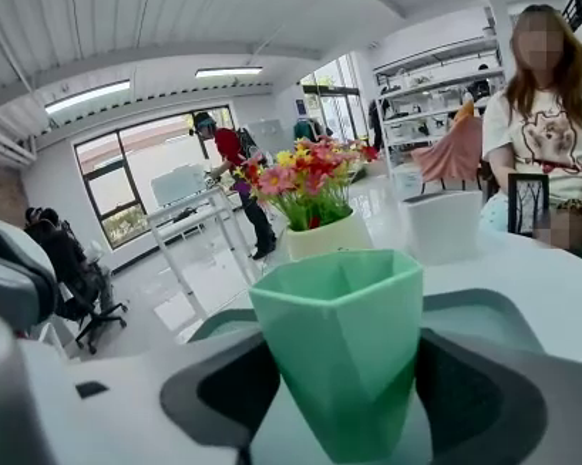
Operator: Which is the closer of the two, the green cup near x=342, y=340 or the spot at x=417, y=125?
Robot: green cup near x=342, y=340
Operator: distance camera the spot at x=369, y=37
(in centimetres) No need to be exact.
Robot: 273
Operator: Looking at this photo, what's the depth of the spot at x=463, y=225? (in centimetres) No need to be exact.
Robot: 20
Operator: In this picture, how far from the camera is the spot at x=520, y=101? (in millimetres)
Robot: 356
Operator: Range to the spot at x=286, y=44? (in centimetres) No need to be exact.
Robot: 302
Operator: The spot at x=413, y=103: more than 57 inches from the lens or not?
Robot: Yes.
